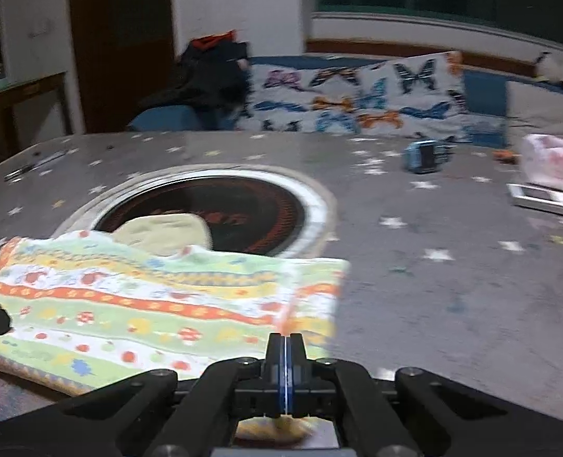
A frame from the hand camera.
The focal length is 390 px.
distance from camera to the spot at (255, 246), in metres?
roughly 0.362 m
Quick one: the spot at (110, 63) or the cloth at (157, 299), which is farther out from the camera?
the spot at (110, 63)
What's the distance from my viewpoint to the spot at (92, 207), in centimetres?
roughly 45.3 cm
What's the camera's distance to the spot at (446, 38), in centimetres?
roughly 224.8 cm
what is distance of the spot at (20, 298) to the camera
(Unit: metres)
roughly 0.258 m
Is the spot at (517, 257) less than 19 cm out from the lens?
no
